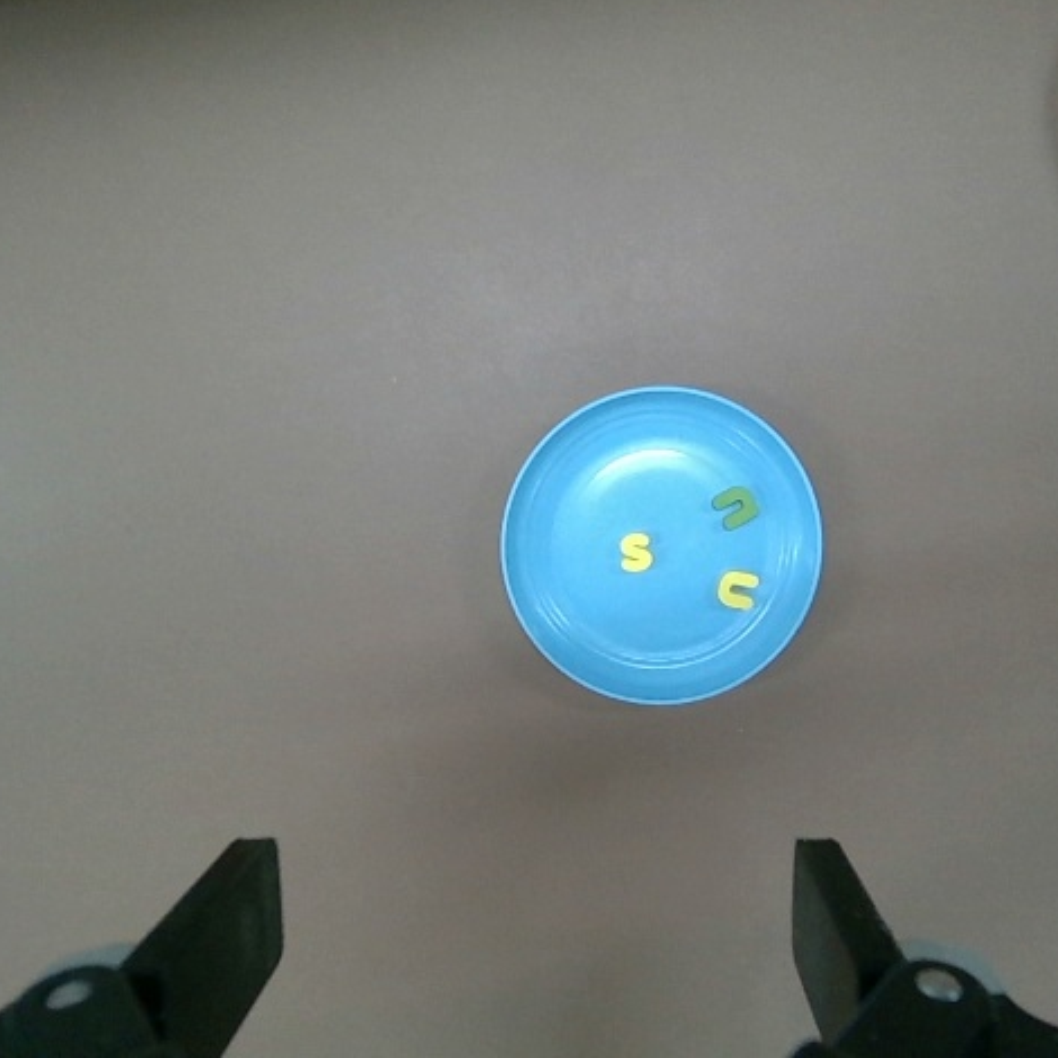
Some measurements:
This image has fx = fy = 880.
How much is the width of the blue plate? Tell me briefly.
196 mm or so.
